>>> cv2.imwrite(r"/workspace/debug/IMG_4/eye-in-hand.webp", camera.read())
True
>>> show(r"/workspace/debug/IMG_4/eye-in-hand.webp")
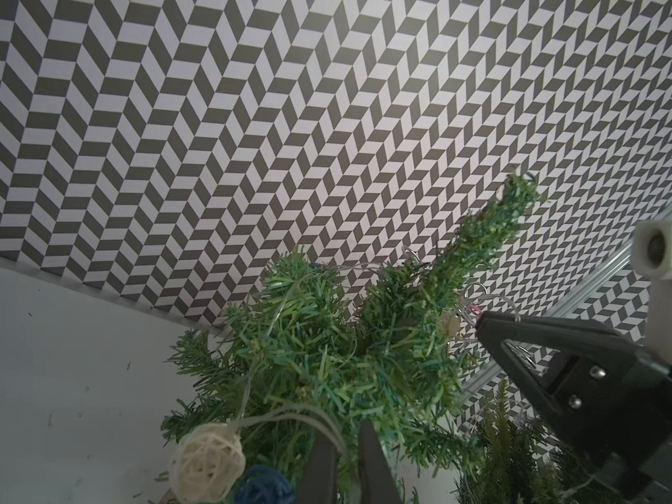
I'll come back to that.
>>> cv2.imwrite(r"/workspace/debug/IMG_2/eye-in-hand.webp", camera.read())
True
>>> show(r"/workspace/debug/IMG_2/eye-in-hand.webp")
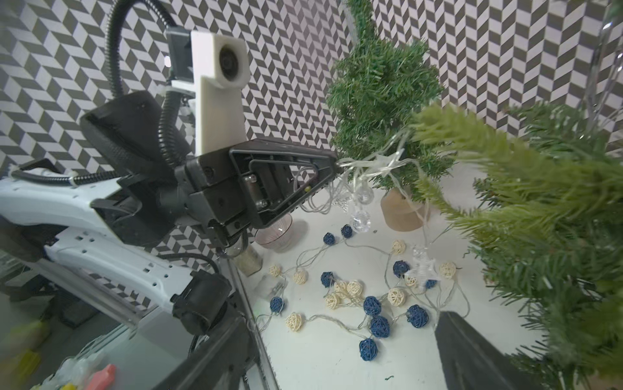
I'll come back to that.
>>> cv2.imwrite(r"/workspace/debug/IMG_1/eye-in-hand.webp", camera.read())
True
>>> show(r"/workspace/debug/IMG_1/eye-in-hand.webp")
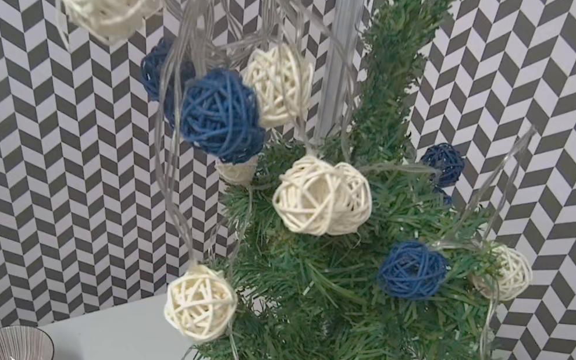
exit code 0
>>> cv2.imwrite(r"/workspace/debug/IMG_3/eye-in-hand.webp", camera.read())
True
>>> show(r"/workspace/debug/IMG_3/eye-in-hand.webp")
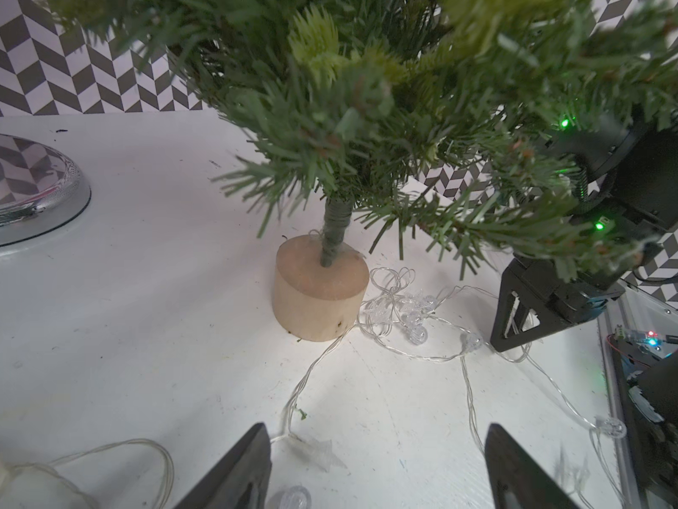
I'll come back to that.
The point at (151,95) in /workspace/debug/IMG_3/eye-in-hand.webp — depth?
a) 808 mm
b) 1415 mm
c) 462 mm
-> c)
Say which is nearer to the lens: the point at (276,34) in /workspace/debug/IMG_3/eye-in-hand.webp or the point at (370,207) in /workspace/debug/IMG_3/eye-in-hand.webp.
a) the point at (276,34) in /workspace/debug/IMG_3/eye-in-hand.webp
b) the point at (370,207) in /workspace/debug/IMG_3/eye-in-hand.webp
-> a)
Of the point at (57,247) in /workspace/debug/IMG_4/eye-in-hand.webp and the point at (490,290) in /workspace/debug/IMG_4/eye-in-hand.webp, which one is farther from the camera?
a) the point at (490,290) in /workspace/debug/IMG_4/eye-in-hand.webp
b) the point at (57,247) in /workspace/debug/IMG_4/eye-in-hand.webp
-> a)
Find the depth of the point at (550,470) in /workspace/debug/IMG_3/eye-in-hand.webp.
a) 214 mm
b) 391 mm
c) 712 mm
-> a)
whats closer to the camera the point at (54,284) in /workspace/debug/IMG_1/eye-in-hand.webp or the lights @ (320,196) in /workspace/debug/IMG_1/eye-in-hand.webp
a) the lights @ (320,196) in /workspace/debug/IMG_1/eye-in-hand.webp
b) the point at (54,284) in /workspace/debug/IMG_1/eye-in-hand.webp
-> a)
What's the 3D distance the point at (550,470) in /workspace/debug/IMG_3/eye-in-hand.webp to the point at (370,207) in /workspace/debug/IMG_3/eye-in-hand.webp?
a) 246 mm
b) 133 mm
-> a)
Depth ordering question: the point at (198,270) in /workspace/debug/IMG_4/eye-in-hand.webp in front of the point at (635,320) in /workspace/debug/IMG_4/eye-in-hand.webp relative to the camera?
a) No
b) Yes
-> b)
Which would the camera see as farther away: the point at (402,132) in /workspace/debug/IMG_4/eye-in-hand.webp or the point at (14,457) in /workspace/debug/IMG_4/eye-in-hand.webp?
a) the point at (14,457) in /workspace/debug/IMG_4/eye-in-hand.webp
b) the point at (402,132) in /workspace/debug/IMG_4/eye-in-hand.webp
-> b)
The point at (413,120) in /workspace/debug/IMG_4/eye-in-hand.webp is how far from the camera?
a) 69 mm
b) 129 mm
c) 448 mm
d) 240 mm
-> c)
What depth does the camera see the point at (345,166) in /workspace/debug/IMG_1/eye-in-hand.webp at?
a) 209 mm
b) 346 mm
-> a)
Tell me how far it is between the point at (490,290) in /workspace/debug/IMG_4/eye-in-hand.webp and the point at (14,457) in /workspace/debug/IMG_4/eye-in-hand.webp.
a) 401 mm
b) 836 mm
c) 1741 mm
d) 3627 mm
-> b)
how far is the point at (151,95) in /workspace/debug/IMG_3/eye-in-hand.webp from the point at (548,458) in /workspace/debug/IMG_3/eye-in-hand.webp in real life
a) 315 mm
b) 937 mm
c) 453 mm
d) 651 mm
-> d)
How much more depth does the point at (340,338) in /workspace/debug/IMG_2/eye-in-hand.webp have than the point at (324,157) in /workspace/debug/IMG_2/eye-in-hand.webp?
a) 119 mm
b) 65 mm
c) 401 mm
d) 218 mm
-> d)
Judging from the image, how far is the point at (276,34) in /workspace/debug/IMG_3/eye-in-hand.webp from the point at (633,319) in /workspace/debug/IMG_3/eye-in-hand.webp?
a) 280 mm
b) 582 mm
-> b)
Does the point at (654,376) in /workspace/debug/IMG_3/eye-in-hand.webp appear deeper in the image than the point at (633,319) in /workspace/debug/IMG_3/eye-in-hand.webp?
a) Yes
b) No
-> b)
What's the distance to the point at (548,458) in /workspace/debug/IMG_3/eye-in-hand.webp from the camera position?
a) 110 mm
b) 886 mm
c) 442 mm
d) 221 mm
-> d)
